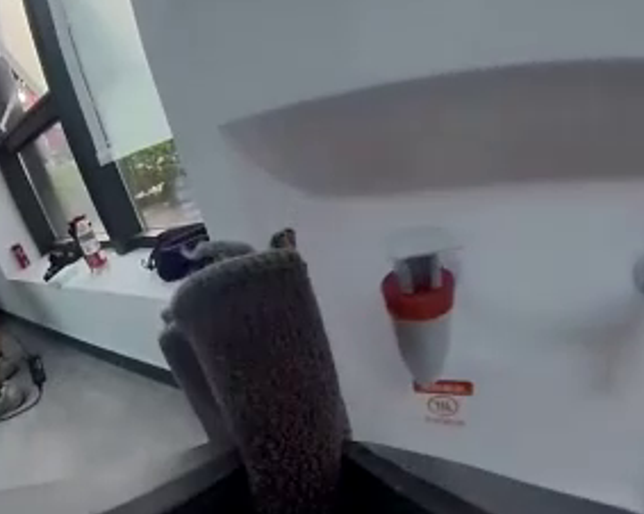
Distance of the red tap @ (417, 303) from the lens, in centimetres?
11.2 centimetres.
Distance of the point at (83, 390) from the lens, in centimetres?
116.3 centimetres.
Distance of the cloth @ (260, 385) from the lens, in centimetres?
8.2 centimetres.
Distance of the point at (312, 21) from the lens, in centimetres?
9.9 centimetres.
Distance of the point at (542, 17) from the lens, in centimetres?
7.7 centimetres.
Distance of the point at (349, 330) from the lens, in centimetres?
18.2 centimetres.
